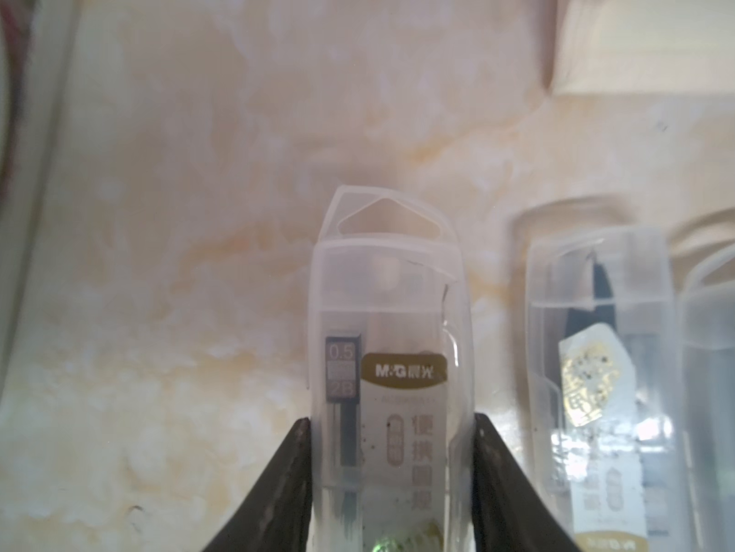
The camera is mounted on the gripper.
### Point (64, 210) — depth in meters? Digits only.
0.164

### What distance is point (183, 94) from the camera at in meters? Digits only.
0.143

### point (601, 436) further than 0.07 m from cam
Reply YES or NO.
YES

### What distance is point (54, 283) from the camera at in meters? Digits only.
0.170

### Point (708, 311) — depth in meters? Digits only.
0.093

